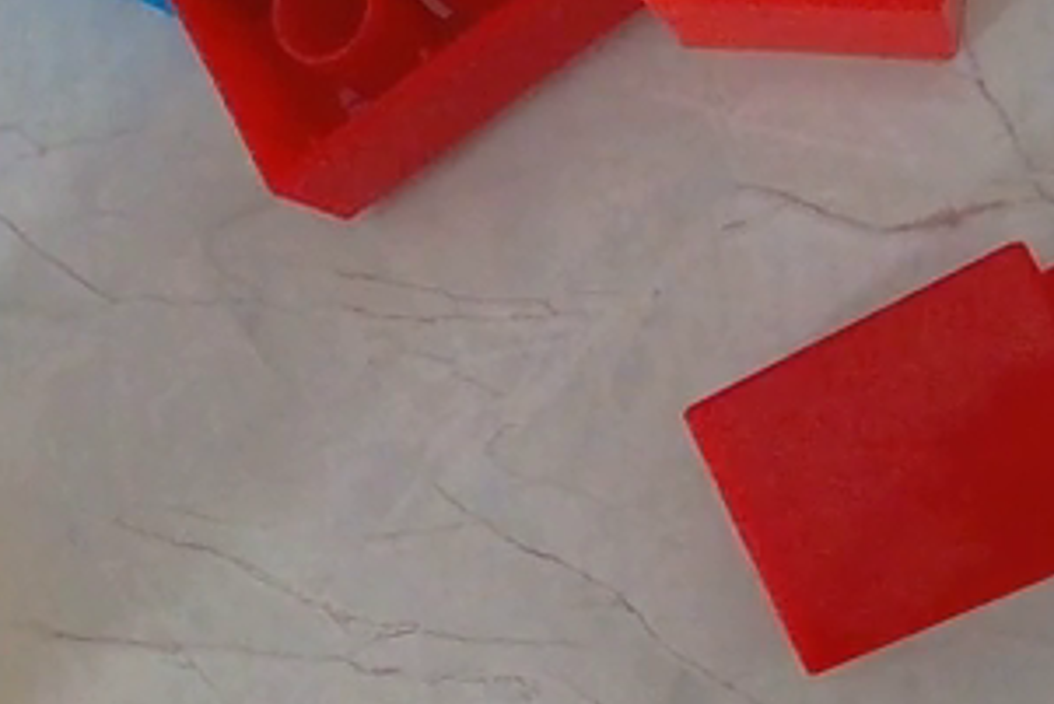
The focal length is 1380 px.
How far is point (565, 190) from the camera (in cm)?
16.9
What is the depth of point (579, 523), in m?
0.170
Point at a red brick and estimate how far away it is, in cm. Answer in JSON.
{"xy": [936, 453], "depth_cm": 13.8}
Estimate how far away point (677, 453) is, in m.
0.164
